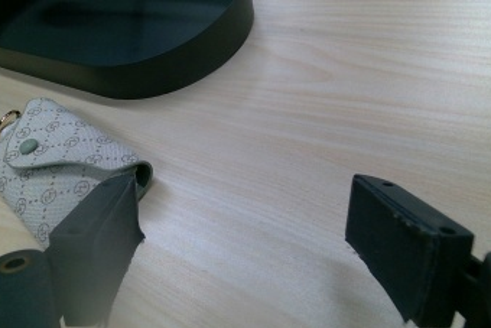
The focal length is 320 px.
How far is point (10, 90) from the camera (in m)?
0.266
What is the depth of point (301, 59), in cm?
20.0
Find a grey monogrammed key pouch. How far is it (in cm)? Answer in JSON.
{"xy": [52, 156], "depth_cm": 16.4}
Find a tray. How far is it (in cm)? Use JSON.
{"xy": [119, 48], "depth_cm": 25.5}
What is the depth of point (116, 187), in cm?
9.0
